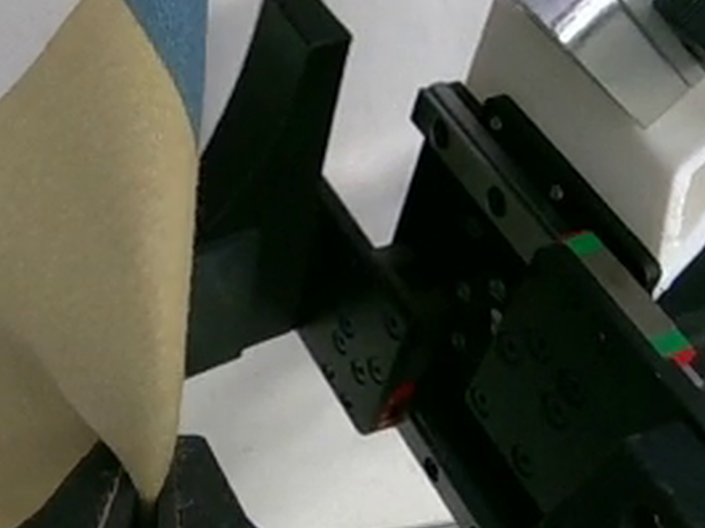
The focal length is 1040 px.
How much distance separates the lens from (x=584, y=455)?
18.3cm

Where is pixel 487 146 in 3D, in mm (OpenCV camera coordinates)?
(24, -21, 200)

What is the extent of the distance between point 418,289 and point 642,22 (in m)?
0.093

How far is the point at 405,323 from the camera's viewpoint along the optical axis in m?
0.225

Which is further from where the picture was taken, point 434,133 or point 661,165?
point 434,133

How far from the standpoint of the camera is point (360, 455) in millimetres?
385

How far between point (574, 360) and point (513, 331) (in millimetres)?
16

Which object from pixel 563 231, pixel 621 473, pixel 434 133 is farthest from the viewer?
pixel 434 133

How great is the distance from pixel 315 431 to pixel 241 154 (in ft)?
0.555

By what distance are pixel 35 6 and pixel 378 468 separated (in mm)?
212

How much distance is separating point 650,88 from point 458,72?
0.791 feet

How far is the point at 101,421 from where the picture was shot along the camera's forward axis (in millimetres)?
131

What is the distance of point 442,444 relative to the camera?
242 mm

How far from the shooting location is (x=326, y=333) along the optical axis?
0.858ft

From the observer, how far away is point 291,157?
0.223 meters

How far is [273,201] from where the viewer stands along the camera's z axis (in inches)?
9.08

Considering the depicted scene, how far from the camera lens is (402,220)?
23.4 centimetres

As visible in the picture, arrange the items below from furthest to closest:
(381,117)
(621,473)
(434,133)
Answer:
(381,117), (434,133), (621,473)

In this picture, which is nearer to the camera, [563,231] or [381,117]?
[563,231]

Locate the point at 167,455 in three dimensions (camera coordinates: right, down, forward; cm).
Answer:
(-2.2, 2.3, 12.3)

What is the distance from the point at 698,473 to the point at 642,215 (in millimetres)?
45

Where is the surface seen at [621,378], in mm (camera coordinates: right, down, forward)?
(42, 19, 172)

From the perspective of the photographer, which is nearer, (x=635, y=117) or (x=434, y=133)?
(x=635, y=117)
